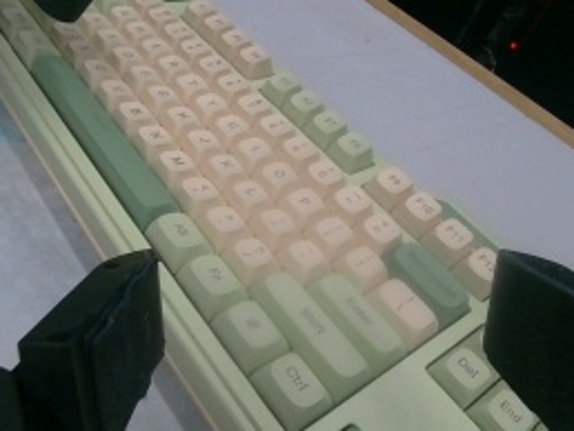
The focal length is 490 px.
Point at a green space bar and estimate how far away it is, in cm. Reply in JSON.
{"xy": [141, 192], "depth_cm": 18.9}
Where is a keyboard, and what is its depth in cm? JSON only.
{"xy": [328, 265], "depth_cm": 18.9}
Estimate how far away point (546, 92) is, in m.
1.682
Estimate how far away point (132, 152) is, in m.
0.204
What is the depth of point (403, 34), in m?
0.475
